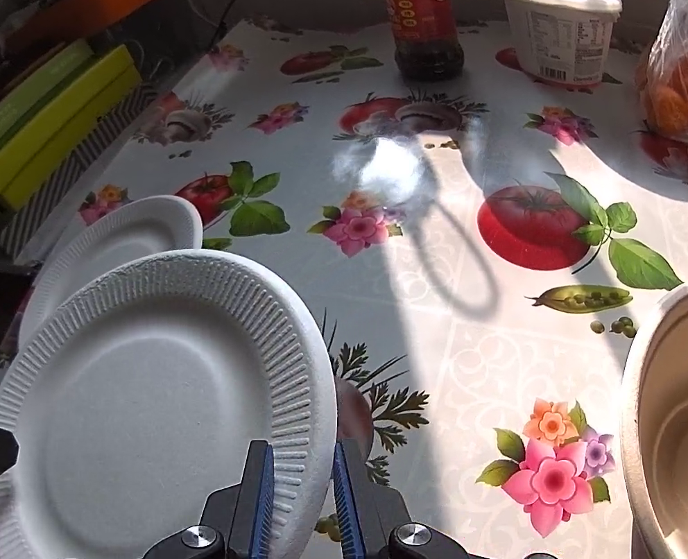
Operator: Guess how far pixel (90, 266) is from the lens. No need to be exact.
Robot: 30cm.
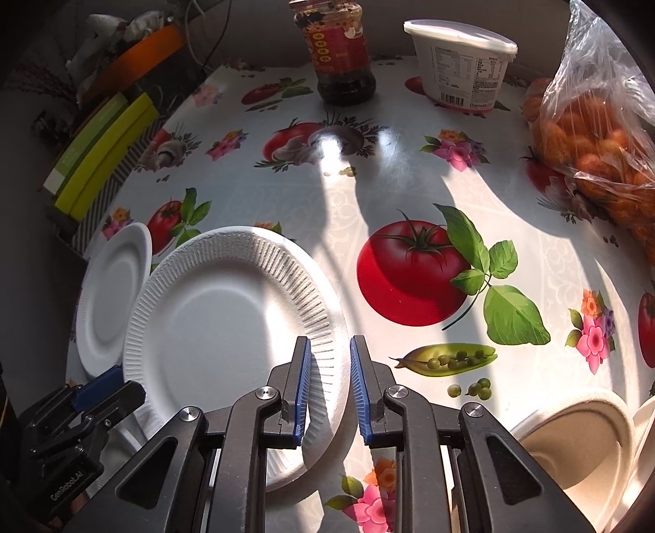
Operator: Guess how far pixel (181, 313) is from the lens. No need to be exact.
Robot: 16cm.
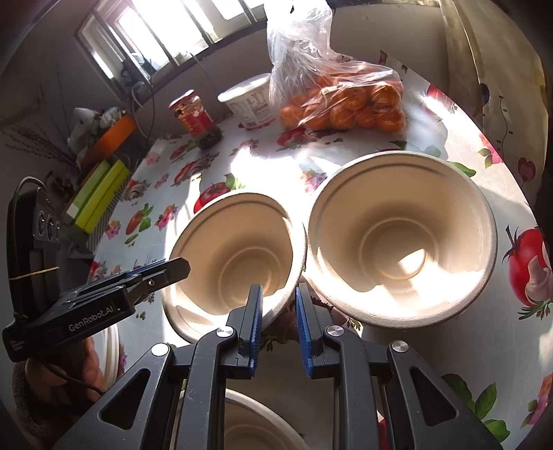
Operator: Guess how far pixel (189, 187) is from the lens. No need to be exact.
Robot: 36cm.
